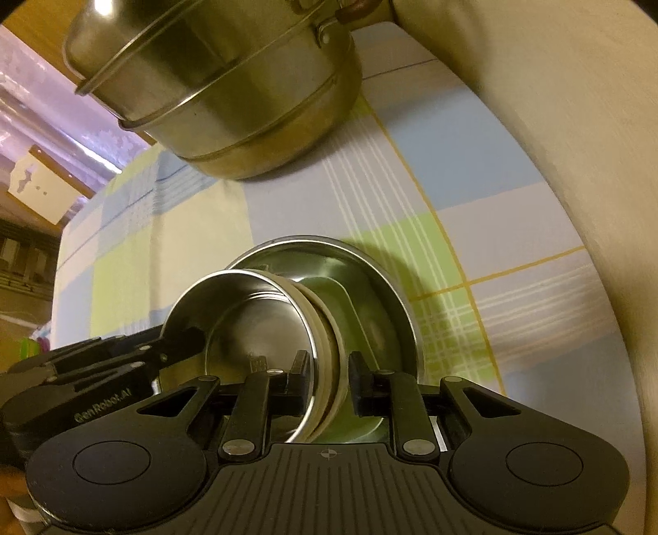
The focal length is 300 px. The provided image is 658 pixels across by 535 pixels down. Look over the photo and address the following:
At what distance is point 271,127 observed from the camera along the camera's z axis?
0.26 meters

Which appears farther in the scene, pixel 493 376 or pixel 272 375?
pixel 493 376

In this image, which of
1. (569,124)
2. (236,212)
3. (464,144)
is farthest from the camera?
(236,212)

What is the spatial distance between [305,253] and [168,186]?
30.4 cm

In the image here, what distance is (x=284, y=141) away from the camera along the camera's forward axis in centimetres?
27.8

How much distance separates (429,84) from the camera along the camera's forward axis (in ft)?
0.97

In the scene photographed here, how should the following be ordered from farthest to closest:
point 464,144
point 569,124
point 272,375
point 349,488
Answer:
point 464,144
point 569,124
point 272,375
point 349,488

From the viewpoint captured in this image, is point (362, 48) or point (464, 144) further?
point (362, 48)

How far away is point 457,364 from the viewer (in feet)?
0.70

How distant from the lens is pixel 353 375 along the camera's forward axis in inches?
4.39

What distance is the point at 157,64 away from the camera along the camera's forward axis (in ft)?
0.54

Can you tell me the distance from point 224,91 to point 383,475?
0.862 ft

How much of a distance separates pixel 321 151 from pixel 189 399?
0.988 ft

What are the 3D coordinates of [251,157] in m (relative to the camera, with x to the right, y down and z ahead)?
(-0.076, -0.128, 0.285)

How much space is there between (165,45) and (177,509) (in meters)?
0.26

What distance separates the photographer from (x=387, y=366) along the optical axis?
212 mm

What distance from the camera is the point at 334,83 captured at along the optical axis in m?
0.25

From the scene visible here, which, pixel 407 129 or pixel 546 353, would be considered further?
pixel 407 129

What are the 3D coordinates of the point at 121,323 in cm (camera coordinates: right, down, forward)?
(-29.5, 5.7, 36.8)

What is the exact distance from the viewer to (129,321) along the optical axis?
1.189 ft

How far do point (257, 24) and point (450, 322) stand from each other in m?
0.28

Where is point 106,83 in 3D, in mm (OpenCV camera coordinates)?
(-185, -168, 165)

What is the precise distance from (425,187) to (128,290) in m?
0.41
